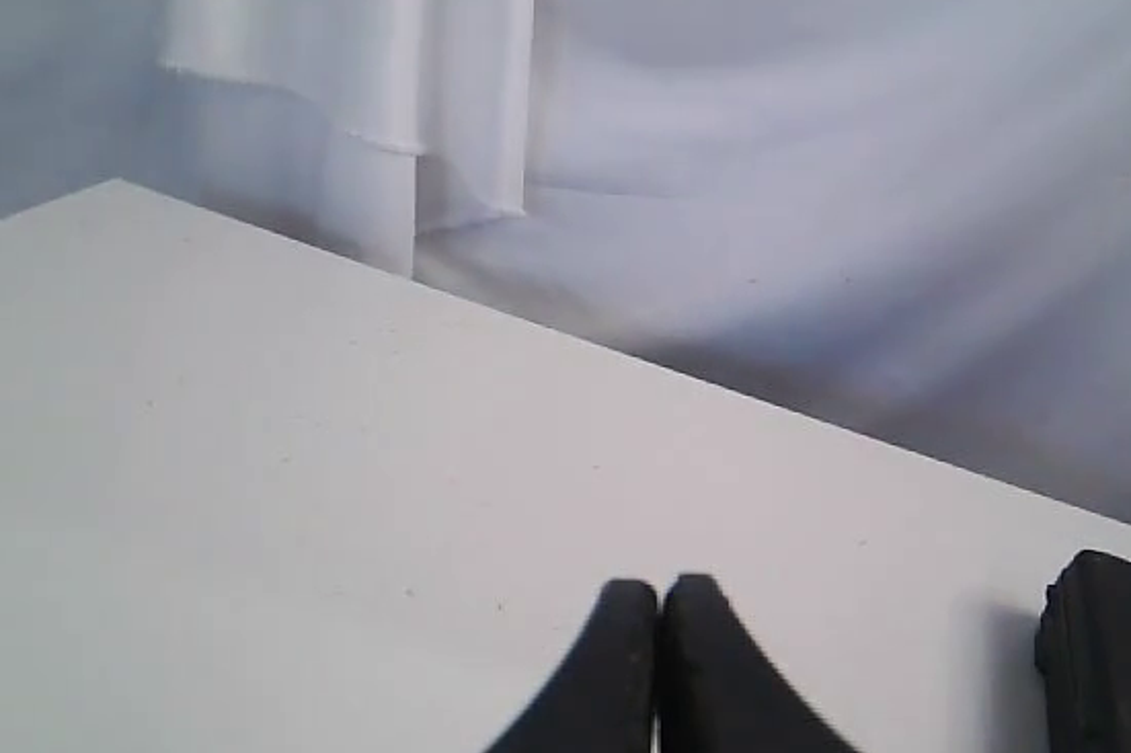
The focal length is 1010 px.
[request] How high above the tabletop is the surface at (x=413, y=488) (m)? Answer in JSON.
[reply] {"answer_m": 0.000}
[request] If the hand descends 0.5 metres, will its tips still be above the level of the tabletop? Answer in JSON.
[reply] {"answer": false}
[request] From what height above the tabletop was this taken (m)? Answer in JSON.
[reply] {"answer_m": 0.340}
